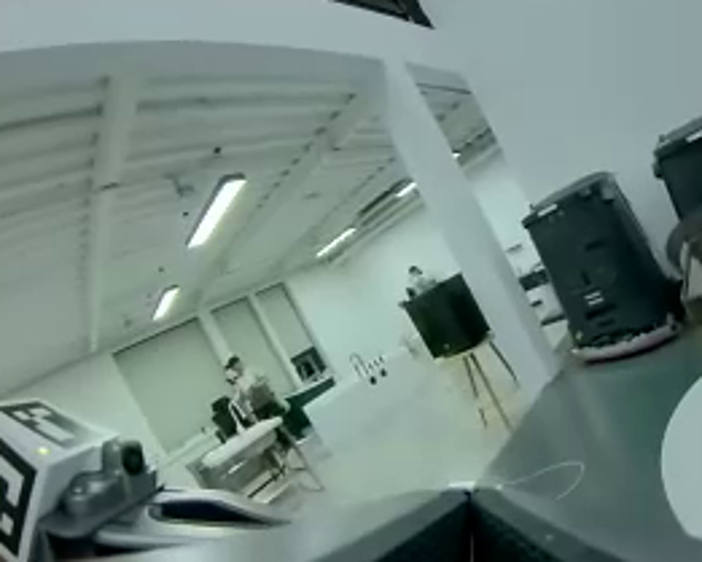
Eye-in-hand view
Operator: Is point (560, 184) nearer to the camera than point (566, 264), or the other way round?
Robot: Point (566, 264).
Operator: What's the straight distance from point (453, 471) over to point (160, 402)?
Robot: Roughly 4.58 meters.
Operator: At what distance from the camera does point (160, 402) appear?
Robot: Roughly 5.54 meters.
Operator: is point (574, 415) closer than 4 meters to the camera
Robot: Yes.
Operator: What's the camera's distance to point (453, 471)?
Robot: Roughly 2.34 meters.
